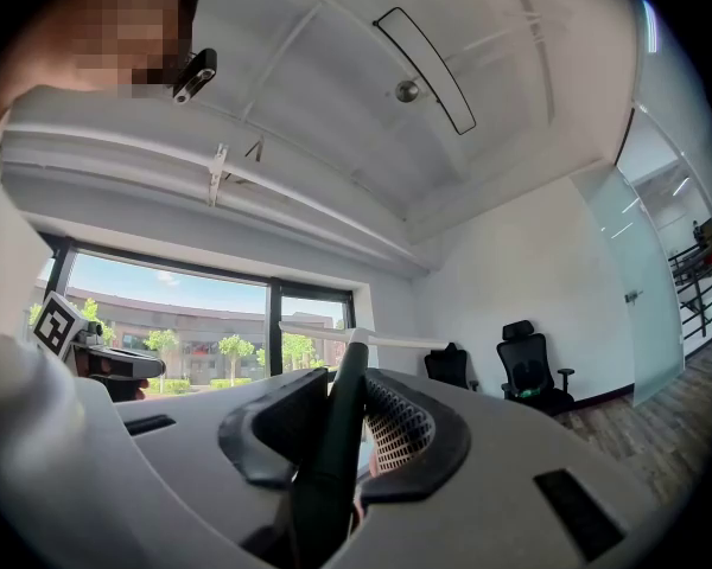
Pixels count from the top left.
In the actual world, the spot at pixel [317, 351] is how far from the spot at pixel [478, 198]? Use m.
2.84 m
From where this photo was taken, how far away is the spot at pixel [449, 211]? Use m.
2.42 m
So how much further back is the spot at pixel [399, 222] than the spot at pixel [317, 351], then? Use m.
1.16 m
